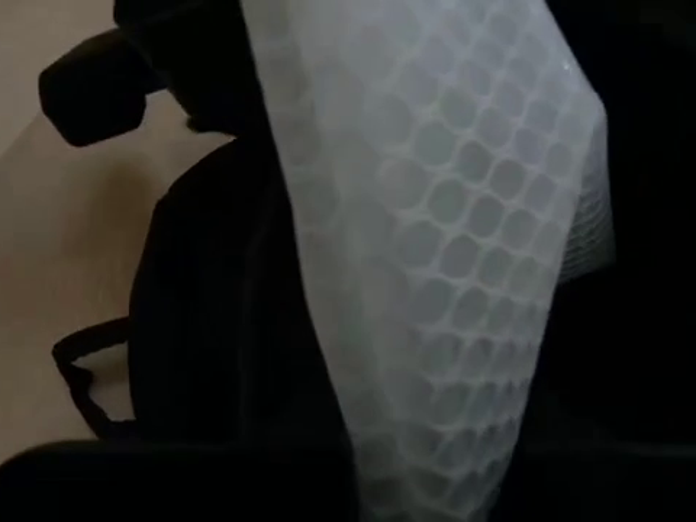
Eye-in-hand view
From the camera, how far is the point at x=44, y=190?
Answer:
approx. 0.22 m
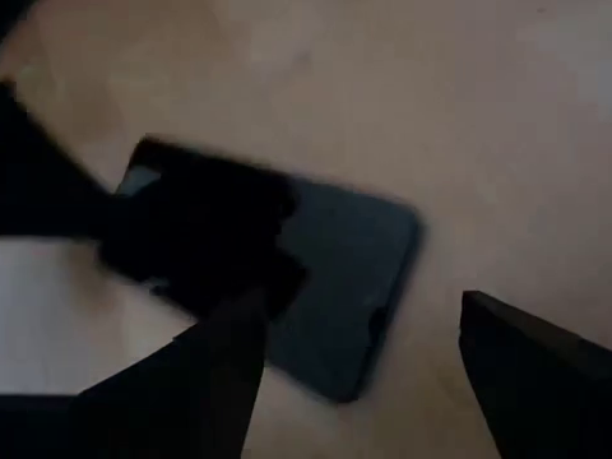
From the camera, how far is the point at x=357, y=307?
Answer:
approx. 0.16 m
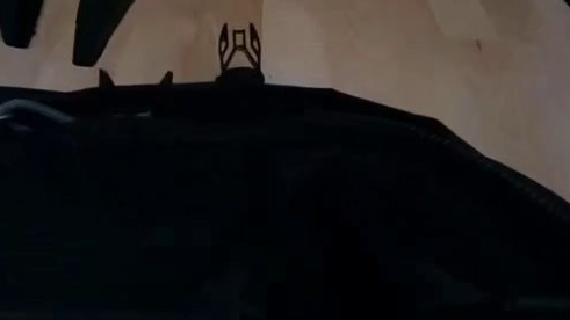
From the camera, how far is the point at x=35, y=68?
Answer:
approx. 0.23 m
